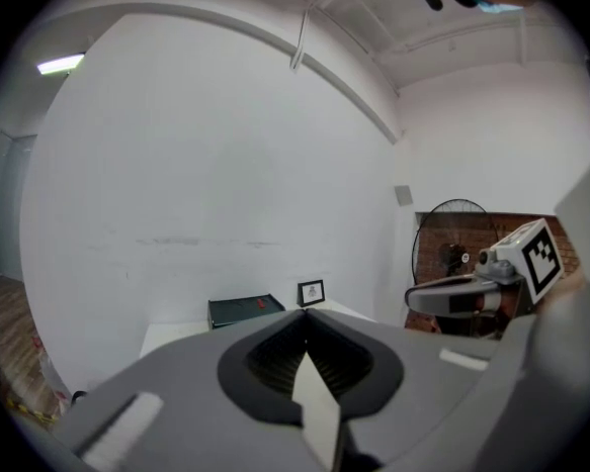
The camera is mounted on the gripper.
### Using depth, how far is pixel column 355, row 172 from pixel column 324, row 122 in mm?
Estimated: 353mm.

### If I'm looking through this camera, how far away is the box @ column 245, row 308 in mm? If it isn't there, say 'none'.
It's about 469mm away.

